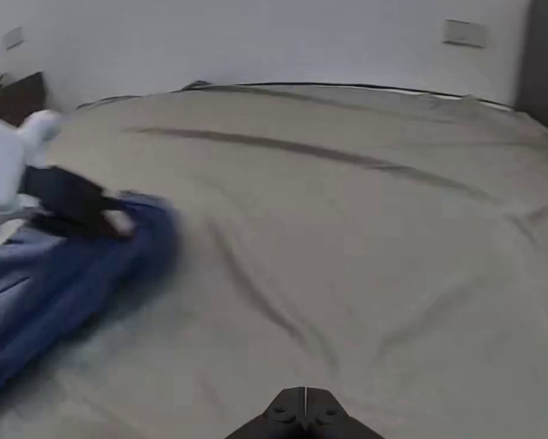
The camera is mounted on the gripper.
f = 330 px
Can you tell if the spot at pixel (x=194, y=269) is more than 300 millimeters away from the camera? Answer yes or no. yes
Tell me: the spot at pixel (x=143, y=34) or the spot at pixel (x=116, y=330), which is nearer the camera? the spot at pixel (x=116, y=330)
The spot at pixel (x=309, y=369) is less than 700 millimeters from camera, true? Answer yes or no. yes
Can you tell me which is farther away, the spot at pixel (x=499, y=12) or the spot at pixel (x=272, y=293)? the spot at pixel (x=499, y=12)
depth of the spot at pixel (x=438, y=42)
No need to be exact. 1085 millimeters
